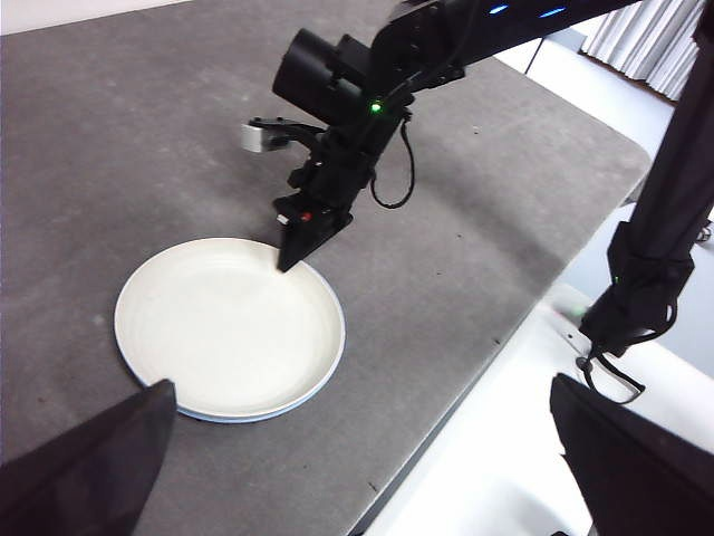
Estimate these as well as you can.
How far must the arm move sideways so the gripper is aligned with the white plate @ (247,335)? Reply in plain English.
Looks like 0.116 m left.
How far from the camera would you say the white plate @ (247,335) is? Reply in plain English.
Looks like 0.494 m.
